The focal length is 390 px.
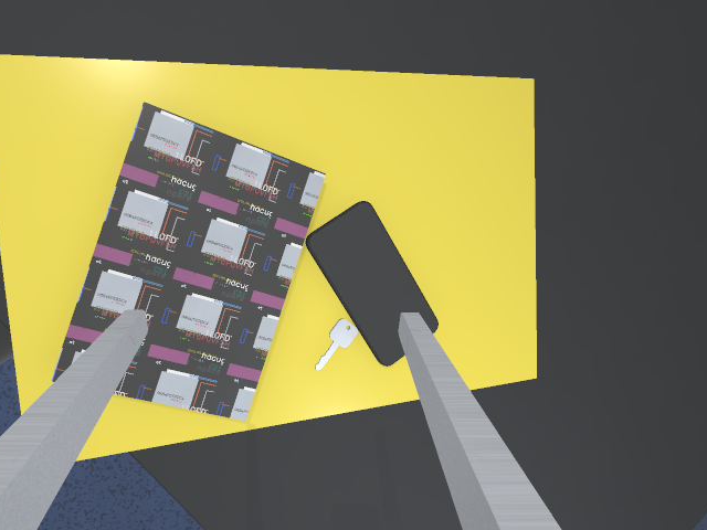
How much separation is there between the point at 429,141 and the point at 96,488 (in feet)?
3.798

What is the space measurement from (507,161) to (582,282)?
159mm

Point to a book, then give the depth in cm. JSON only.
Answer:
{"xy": [196, 262], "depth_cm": 29.8}

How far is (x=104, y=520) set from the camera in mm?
960

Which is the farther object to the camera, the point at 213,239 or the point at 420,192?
the point at 420,192

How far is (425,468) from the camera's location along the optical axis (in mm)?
400

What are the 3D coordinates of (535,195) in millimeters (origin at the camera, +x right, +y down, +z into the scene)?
(183, -71, 421)

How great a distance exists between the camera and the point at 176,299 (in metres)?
0.294

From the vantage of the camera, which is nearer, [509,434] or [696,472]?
[509,434]

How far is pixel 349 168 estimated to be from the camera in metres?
0.350

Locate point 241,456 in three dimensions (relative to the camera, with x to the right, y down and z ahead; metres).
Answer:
(-0.099, 0.167, 0.334)

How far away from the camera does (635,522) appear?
505 millimetres

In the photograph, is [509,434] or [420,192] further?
[509,434]

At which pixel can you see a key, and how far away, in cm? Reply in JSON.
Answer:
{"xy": [339, 339], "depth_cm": 35.5}

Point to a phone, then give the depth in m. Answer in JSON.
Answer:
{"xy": [369, 278], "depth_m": 0.355}

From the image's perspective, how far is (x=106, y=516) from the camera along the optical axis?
96.1cm

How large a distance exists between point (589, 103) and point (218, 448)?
0.499m

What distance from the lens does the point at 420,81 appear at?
14.47 inches

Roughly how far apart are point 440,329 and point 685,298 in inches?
12.85

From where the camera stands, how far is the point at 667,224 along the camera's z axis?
0.487m
